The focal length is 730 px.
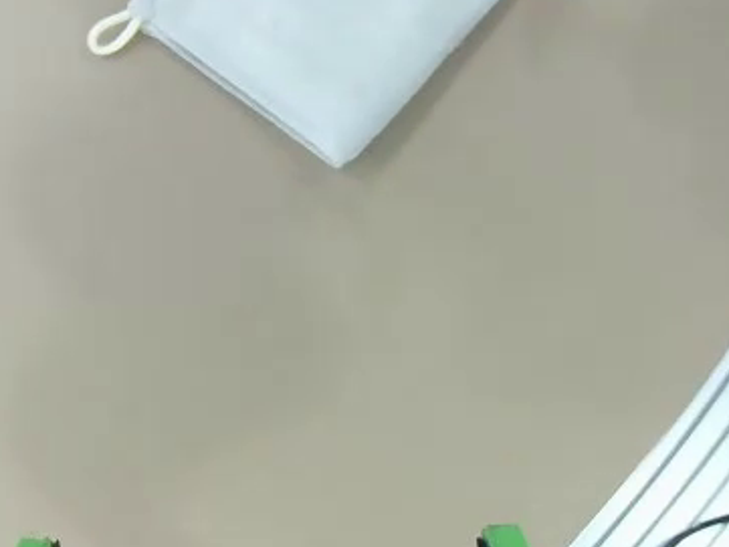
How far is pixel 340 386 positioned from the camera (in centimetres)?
43.1

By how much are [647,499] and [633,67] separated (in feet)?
1.144

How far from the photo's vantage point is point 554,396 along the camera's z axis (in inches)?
16.81

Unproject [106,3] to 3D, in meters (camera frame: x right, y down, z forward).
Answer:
(-0.160, -0.178, 0.431)

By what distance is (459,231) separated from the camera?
427 mm

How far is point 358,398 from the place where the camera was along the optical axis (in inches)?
16.96

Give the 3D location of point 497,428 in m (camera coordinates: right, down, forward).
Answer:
(0.081, 0.091, 0.428)

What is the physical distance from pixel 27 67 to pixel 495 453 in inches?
15.18

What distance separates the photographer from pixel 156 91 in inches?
16.95

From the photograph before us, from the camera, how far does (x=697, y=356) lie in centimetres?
42.2

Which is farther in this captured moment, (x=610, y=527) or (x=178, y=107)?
(x=610, y=527)

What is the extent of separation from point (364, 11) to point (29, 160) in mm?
231

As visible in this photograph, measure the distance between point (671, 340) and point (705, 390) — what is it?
0.572 feet

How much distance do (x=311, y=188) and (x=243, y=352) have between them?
106 millimetres

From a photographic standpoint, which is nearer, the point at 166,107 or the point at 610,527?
the point at 166,107

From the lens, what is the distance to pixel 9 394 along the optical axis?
1.438 ft

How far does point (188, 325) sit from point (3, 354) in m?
0.132

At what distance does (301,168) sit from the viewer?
0.429 meters

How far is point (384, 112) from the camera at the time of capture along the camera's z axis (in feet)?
1.397

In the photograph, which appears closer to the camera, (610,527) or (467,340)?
(467,340)

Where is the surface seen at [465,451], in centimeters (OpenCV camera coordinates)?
(6.2, 10.5, 42.9)
